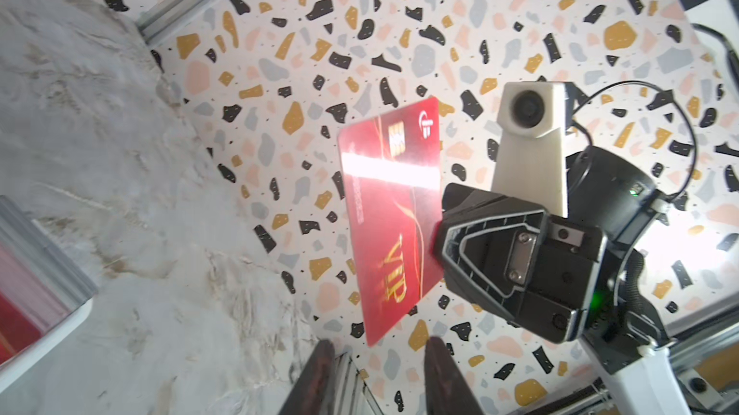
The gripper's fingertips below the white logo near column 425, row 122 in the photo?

yes

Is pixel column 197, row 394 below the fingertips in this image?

yes

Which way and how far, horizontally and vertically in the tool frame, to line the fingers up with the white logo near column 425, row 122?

19 millimetres to the right, then 43 millimetres up

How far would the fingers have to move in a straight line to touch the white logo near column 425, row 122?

approximately 83 millimetres

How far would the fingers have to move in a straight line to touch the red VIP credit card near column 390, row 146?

approximately 65 millimetres

